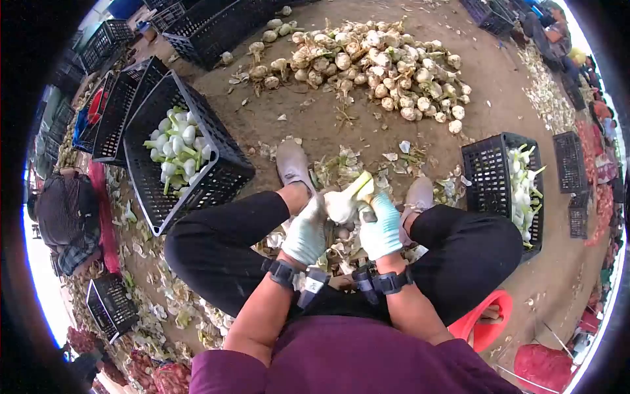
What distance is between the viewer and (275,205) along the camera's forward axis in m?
0.460

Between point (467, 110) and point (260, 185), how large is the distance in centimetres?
91.7

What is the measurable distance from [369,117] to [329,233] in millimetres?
468

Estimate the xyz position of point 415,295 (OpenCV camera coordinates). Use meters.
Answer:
(0.132, 0.149, 0.284)

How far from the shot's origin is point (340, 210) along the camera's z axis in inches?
12.45

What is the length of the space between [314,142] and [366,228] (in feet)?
1.354

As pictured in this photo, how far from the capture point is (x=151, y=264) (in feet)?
1.902

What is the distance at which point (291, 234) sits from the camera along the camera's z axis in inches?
12.18

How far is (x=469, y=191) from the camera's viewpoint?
662 mm

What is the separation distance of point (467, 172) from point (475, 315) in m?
0.524

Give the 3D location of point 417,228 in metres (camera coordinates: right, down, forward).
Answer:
(0.218, 0.067, 0.489)

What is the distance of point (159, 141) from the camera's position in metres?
0.484

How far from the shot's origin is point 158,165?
0.489m

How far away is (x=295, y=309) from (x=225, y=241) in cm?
17.6

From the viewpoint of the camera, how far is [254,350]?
0.224 m

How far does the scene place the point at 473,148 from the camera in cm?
59.8

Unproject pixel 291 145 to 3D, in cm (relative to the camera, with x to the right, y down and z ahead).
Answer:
(-12.2, -16.8, 56.6)

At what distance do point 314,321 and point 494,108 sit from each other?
1186 mm
